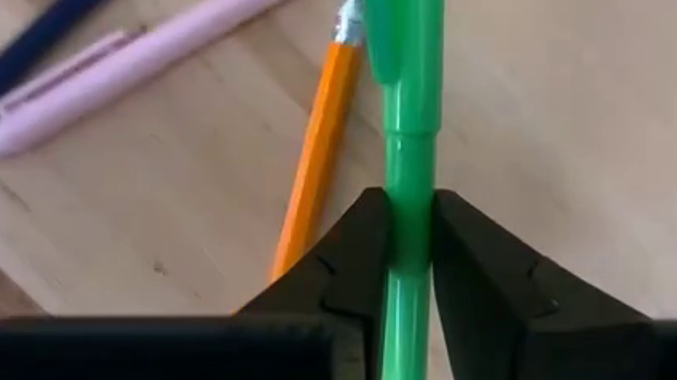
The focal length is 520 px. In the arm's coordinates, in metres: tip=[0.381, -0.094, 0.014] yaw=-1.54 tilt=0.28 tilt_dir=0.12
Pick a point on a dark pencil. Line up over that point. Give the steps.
Dark pencil: at (8, 75)
Going straight down, the gripper lands at: (411, 188)
Offset right in the image ≈ -0.105 m
Offset up in the image ≈ 0.031 m
Image right, in the arm's axes = (cos(yaw), sin(yaw)) = (cos(-1.54), sin(-1.54)) = (0.031, -1.000)
Image up, in the arm's axes = (-sin(yaw), cos(yaw)) = (1.000, 0.031)
Move = offset right × image right + offset up × image up = -0.105 × (0.031, -1.000) + 0.031 × (1.000, 0.031) = (0.028, 0.106) m
Target = tip + move = (0.381, -0.094) + (0.028, 0.106) = (0.409, 0.012) m
Distance to move = √(0.028² + 0.106²) = 0.110 m
Lined up already (within 0.02 m)? 0.110 ≥ 0.02, so no
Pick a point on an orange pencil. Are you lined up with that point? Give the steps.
Orange pencil: at (320, 146)
Going straight down, the gripper lands at: (411, 188)
Offset right in the image ≈ -0.024 m
Offset up in the image ≈ 0.013 m
Image right, in the arm's axes = (cos(yaw), sin(yaw)) = (cos(-1.54), sin(-1.54)) = (0.031, -1.000)
Image up, in the arm's axes = (-sin(yaw), cos(yaw)) = (1.000, 0.031)
Move = offset right × image right + offset up × image up = -0.024 × (0.031, -1.000) + 0.013 × (1.000, 0.031) = (0.012, 0.024) m
Target = tip + move = (0.381, -0.094) + (0.012, 0.024) = (0.393, -0.070) m
Distance to move = √(0.012² + 0.024²) = 0.027 m
Lined up (within 0.02 m)? 0.027 ≥ 0.02, so no
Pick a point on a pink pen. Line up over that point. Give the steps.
Pink pen: at (208, 18)
Going straight down, the gripper lands at: (411, 188)
Offset right in the image ≈ -0.053 m
Offset up in the image ≈ 0.046 m
Image right, in the arm's axes = (cos(yaw), sin(yaw)) = (cos(-1.54), sin(-1.54)) = (0.031, -1.000)
Image up, in the arm's axes = (-sin(yaw), cos(yaw)) = (1.000, 0.031)
Move = offset right × image right + offset up × image up = -0.053 × (0.031, -1.000) + 0.046 × (1.000, 0.031) = (0.044, 0.054) m
Target = tip + move = (0.381, -0.094) + (0.044, 0.054) = (0.425, -0.040) m
Distance to move = √(0.044² + 0.054²) = 0.070 m
Lined up already (within 0.02 m)? 0.070 ≥ 0.02, so no
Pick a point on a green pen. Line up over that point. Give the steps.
Green pen: at (399, 24)
Going straight down, the gripper lands at: (411, 188)
Offset right in the image ≈ -0.005 m
Offset up in the image ≈ 0.038 m
Image right, in the arm's axes = (cos(yaw), sin(yaw)) = (cos(-1.54), sin(-1.54)) = (0.031, -1.000)
Image up, in the arm's axes = (-sin(yaw), cos(yaw)) = (1.000, 0.031)
Move = offset right × image right + offset up × image up = -0.005 × (0.031, -1.000) + 0.038 × (1.000, 0.031) = (0.038, 0.006) m
Target = tip + move = (0.381, -0.094) + (0.038, 0.006) = (0.419, -0.088) m
Distance to move = √(0.038² + 0.006²) = 0.038 m
Lined up already (within 0.02 m)? 0.038 ≥ 0.02, so no
